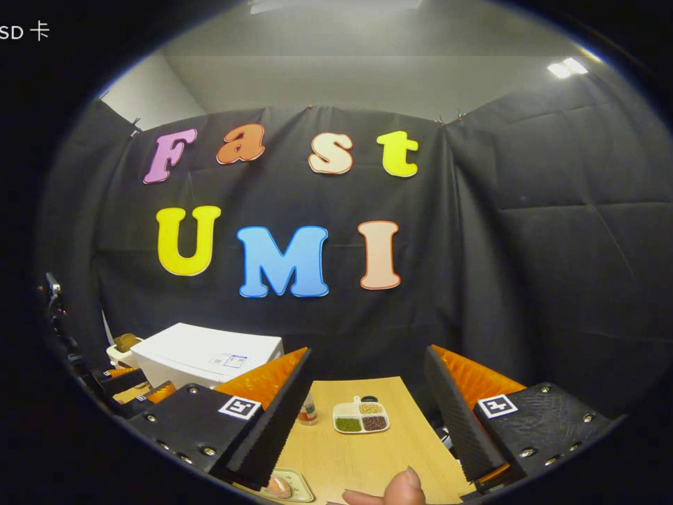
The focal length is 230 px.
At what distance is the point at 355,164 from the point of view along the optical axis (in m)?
0.853

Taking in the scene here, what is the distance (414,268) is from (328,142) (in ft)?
2.294

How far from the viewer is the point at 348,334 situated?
0.765 metres

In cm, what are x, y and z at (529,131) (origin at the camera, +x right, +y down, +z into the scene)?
(65.7, -50.9, 45.1)

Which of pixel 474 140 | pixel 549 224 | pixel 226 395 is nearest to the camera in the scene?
pixel 226 395

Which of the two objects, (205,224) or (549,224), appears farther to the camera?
(205,224)

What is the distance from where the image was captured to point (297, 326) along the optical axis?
0.755 metres

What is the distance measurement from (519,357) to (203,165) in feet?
4.734

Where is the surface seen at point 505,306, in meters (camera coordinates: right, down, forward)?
(0.539, 0.198, 0.552)

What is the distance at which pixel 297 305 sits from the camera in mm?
765

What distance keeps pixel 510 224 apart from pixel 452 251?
281 millimetres

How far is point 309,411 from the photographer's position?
0.431 metres

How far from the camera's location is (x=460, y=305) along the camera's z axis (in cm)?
72.8

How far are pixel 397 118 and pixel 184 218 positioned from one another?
110.6 centimetres

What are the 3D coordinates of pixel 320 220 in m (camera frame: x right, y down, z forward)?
(-0.062, -0.132, 0.810)

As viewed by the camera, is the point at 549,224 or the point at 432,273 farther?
the point at 432,273

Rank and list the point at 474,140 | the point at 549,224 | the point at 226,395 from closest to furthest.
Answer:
the point at 226,395, the point at 549,224, the point at 474,140

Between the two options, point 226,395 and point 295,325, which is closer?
point 226,395

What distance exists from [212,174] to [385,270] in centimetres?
84.2

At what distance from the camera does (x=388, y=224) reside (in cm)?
82.6

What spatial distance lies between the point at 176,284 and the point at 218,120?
874 millimetres

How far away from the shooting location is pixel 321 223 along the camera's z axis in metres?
0.808

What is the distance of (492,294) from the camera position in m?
0.603
